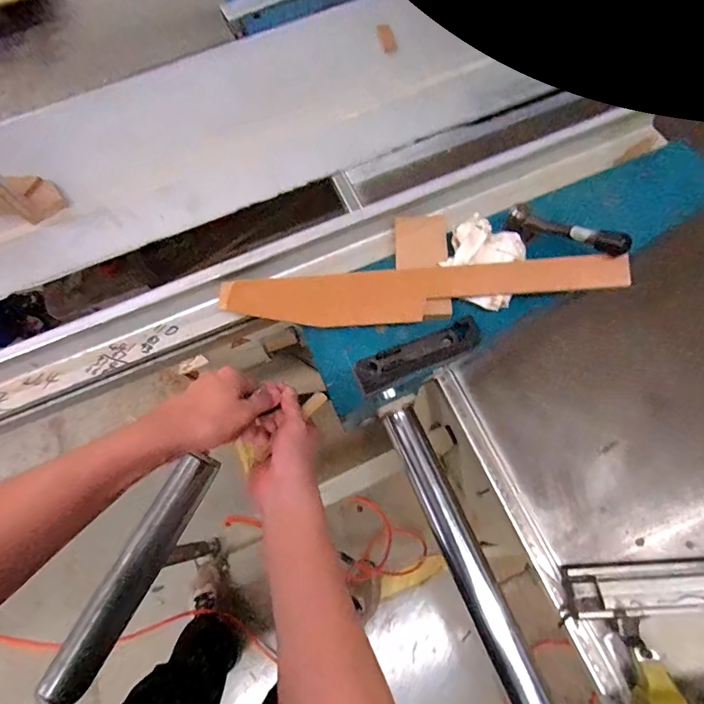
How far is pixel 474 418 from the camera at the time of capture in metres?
0.51

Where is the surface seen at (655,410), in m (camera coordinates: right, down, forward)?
(0.346, 0.066, 0.482)

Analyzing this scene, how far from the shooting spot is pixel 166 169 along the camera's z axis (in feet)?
2.54

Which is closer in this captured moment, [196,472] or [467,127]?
[196,472]

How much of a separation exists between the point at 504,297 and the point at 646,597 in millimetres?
320

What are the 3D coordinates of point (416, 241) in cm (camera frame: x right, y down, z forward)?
(7.7, -13.2, 50.6)

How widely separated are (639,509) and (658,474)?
0.151 feet

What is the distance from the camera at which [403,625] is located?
1139 mm

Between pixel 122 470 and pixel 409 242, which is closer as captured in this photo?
pixel 122 470

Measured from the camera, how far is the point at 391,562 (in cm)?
117.6

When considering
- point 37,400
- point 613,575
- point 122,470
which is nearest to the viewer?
point 122,470

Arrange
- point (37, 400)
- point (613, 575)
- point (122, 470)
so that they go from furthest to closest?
point (37, 400) → point (613, 575) → point (122, 470)

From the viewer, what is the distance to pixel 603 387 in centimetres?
50.6

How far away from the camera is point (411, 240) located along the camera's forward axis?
19.97 inches

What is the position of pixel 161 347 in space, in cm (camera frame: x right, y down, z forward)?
(-23.0, -0.5, 51.2)

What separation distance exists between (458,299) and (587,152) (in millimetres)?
262

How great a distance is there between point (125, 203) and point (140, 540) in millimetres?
564

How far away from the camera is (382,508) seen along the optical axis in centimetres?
122.4

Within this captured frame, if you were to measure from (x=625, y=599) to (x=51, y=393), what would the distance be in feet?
2.14

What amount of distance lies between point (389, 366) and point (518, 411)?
0.18 metres

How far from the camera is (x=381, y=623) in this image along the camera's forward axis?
113.9 cm

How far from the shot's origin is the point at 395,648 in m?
1.12

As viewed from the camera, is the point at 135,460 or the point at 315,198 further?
the point at 315,198
